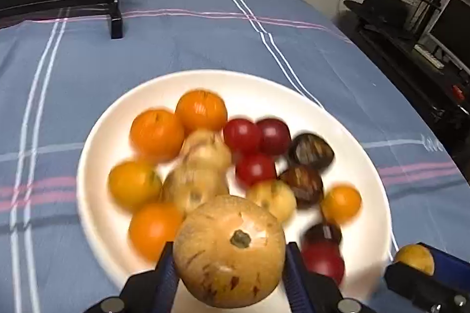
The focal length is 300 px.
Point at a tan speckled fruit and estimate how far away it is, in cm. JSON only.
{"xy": [228, 258], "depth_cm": 10.0}
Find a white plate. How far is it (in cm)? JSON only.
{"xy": [353, 147], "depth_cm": 28.7}
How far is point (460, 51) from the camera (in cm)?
102.5
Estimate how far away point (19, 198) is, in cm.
19.6
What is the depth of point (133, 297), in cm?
8.3
